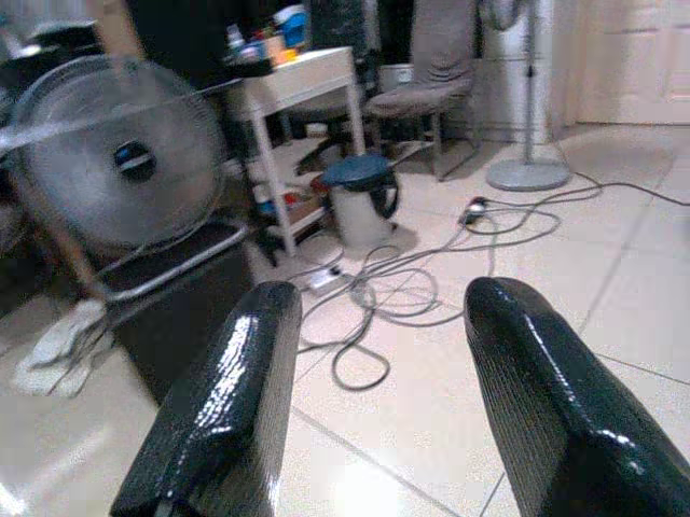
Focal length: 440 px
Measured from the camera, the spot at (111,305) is 1011 mm away.
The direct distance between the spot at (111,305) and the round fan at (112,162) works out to 324 mm.
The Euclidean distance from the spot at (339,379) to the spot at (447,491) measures 367 mm.
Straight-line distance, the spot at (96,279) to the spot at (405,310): 824 mm.
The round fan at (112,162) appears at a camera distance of 957 mm.
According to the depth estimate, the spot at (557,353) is 68 mm from the camera.
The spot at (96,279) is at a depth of 1086 mm.
